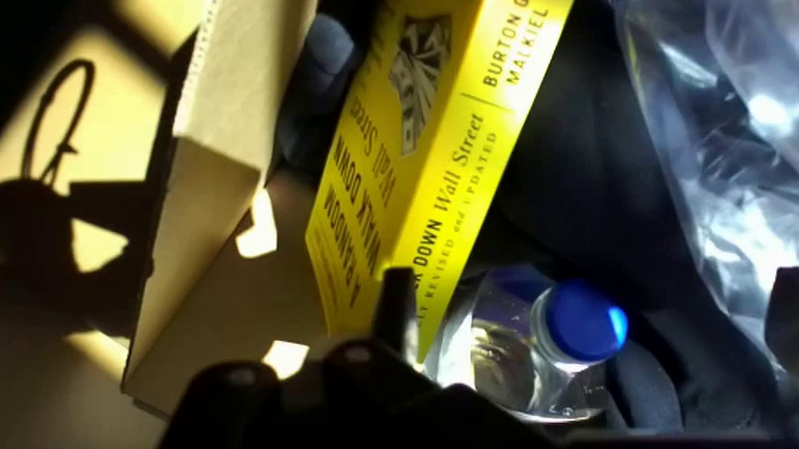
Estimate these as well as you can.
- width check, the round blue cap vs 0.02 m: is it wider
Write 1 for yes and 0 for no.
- 1
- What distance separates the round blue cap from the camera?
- 0.231 m
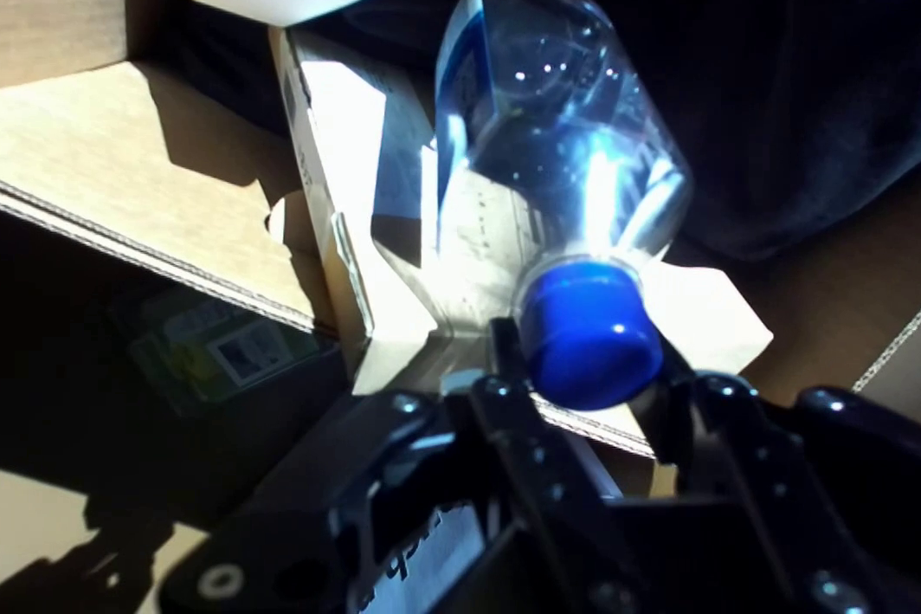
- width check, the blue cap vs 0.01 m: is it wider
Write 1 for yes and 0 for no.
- 1
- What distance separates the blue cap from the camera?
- 0.136 m
